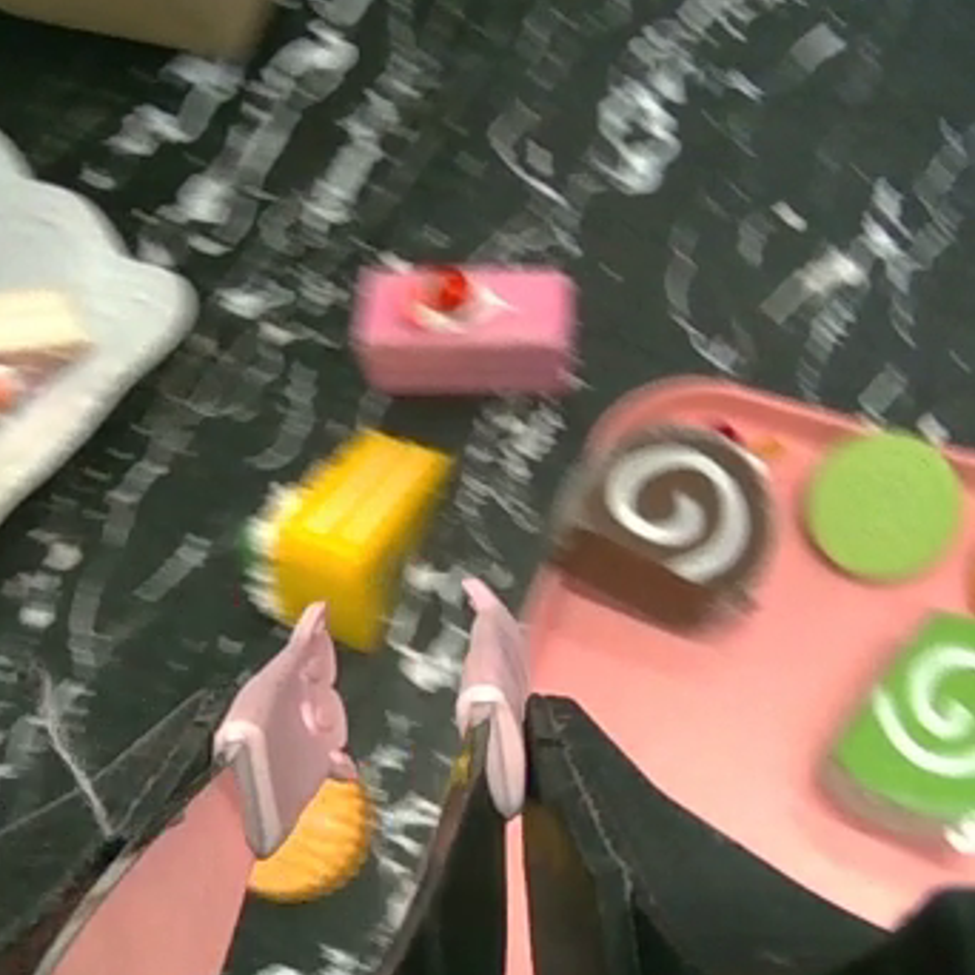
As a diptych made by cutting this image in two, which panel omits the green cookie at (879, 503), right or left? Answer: left
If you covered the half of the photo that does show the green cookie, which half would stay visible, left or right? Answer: left
